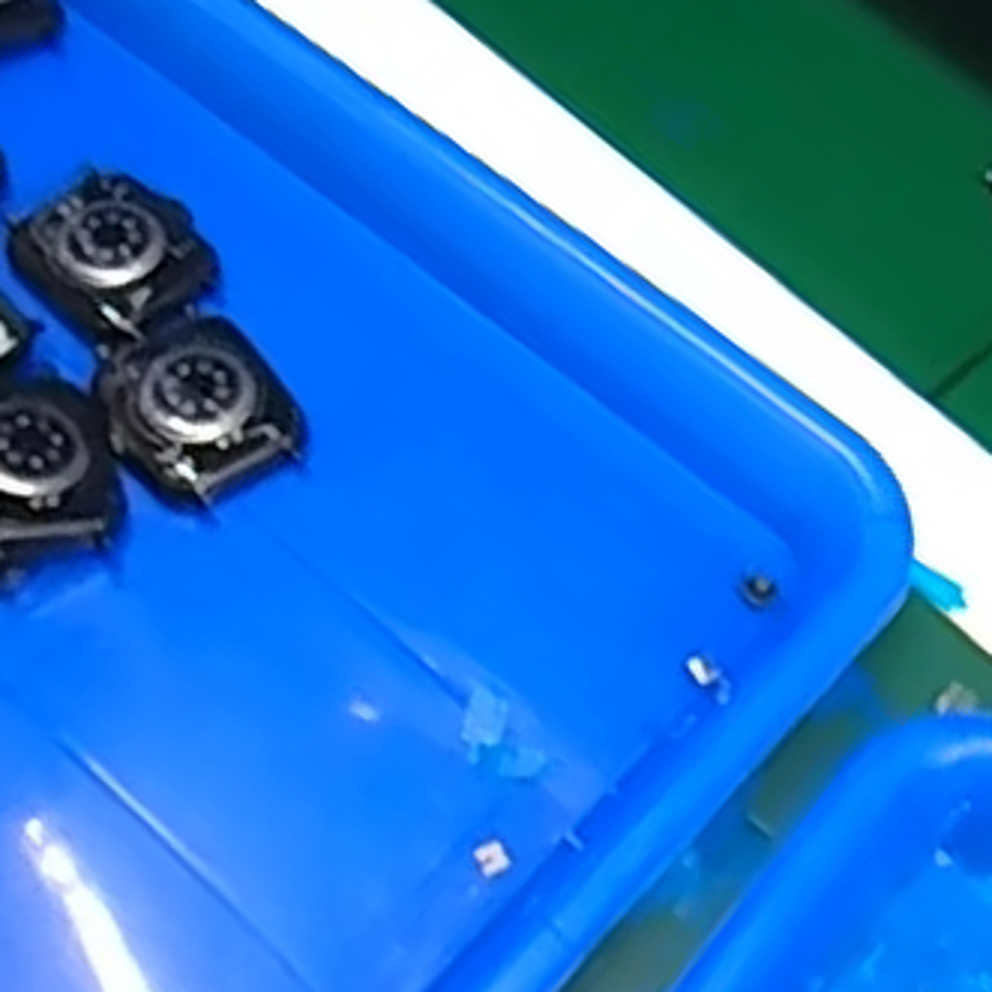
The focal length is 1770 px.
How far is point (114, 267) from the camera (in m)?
0.410
